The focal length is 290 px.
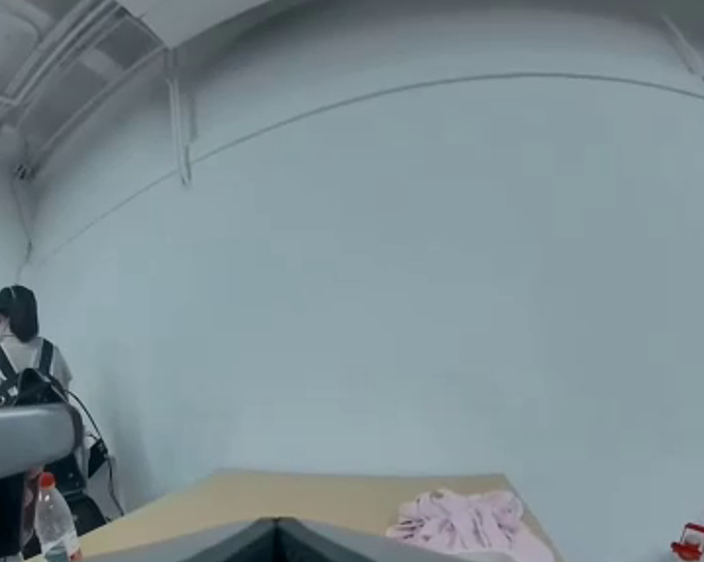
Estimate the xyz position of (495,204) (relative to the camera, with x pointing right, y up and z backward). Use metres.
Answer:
(0.493, 0.275, -1.057)

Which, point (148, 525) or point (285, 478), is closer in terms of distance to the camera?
point (148, 525)

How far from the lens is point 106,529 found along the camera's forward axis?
379 mm

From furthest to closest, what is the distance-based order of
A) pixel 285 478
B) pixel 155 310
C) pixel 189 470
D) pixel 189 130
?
pixel 189 130, pixel 155 310, pixel 189 470, pixel 285 478

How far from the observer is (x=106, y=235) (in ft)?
4.613

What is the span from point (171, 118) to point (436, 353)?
5.921 ft

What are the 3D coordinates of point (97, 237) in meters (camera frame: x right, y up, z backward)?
(-1.493, 0.366, -1.426)

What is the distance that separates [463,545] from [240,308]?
1.053 m

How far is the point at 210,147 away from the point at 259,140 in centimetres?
26.7

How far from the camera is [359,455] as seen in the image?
907mm

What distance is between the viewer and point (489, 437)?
0.860m

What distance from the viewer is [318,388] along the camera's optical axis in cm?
99.6

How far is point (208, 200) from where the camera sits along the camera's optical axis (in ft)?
4.206

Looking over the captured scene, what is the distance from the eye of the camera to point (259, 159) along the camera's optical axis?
4.185 ft

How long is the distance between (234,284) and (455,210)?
871mm

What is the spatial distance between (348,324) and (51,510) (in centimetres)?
95.8

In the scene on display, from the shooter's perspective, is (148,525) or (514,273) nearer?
(148,525)

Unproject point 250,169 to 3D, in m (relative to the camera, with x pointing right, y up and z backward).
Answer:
(-0.421, 0.508, -1.275)

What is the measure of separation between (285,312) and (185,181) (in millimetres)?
868

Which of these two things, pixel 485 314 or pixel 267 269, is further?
pixel 267 269

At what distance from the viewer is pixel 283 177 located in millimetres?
1229

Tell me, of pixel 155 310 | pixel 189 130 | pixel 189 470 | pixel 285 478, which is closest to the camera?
pixel 285 478

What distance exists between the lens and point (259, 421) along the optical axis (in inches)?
39.24
